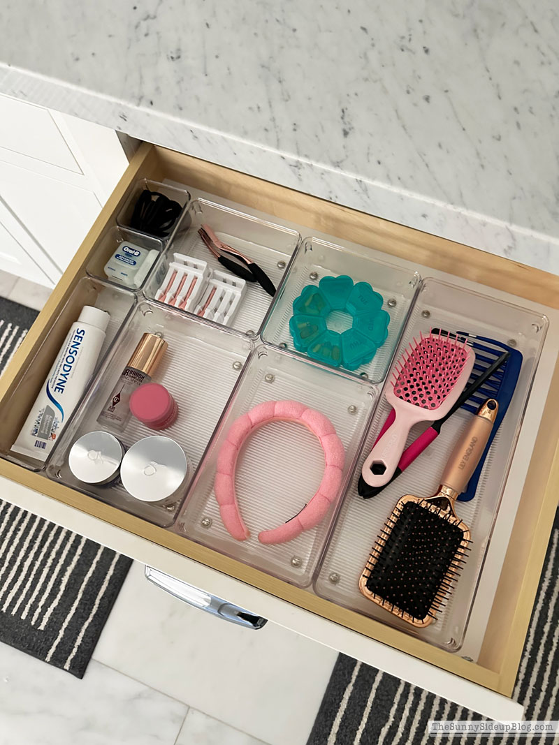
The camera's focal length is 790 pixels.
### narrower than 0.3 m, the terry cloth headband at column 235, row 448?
Yep

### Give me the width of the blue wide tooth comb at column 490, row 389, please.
The width of the blue wide tooth comb at column 490, row 389 is 0.049 m.

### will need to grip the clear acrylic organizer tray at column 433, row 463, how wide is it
For the clear acrylic organizer tray at column 433, row 463, the width is 0.150 m.

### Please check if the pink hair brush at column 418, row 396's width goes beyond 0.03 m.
Yep

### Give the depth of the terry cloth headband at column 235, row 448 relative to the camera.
The camera sees the terry cloth headband at column 235, row 448 at a depth of 0.824 m.

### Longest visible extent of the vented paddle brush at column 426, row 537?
At its longest, the vented paddle brush at column 426, row 537 measures roughly 0.234 m.

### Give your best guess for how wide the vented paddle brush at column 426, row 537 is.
To grasp the vented paddle brush at column 426, row 537, the gripper must open about 0.086 m.

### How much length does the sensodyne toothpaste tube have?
Lengthwise, the sensodyne toothpaste tube comes in at around 0.172 m.

